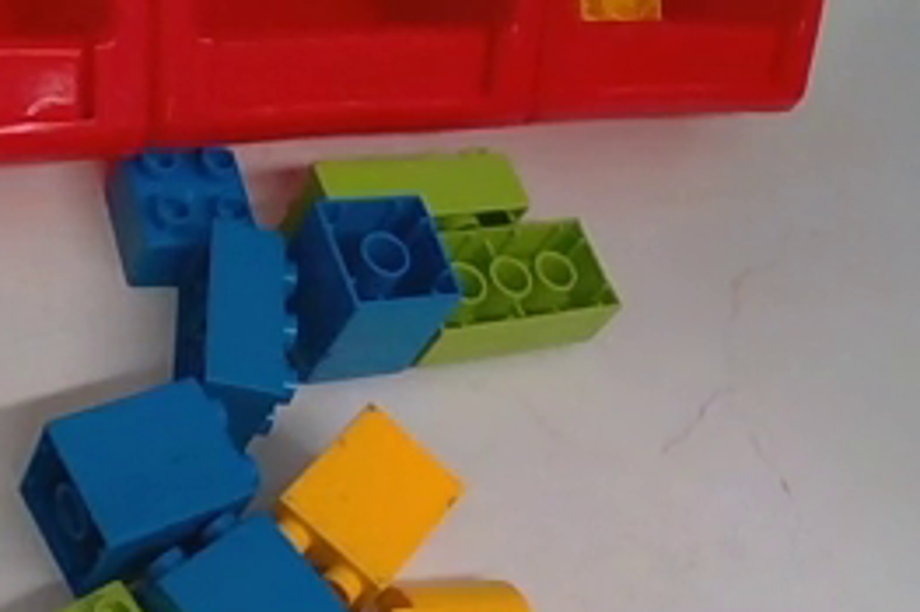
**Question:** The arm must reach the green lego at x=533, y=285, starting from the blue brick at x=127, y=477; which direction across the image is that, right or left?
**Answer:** Right

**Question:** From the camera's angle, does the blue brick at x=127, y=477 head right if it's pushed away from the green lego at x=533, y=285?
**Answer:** No

